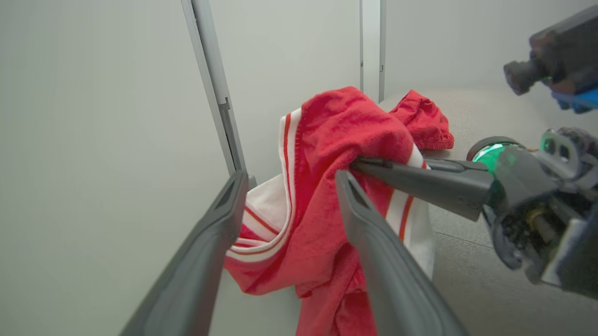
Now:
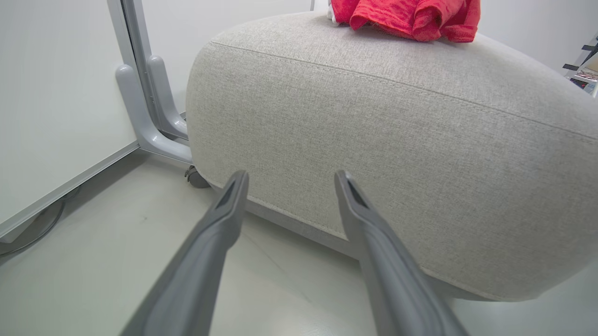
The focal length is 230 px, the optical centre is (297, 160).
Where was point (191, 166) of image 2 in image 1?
hidden
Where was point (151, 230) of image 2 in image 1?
[252, 303]
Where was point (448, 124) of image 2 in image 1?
[435, 251]
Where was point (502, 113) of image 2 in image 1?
[473, 243]
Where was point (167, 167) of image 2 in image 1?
hidden
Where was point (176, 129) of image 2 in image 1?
hidden
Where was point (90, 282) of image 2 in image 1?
out of view
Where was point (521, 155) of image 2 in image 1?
[491, 274]
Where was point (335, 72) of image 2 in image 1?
hidden
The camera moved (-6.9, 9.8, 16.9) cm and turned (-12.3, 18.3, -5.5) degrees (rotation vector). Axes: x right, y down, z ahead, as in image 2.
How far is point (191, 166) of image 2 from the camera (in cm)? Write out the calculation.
Match in image 1: hidden, so can't triangulate
Depth ≈ 52.7 cm
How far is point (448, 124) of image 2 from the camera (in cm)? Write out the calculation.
Match in image 1: (435, 251)
Lens distortion: small
Corrected for the turn = (435, 251) rotated by (12.3, -18.3, 5.5) degrees = (338, 198)
Shift in x = 338 - 448 = -110 px
Pixels from centre = 338 - 297 = 41 px
Depth = (focal length × move right - pixels from centre × move ahead) / shift = (230 × (-6.9) - 41 × 16.9) / (-110) = (-1587 - 692.9) / (-110) = -2279.9 / (-110) = 20.7 cm
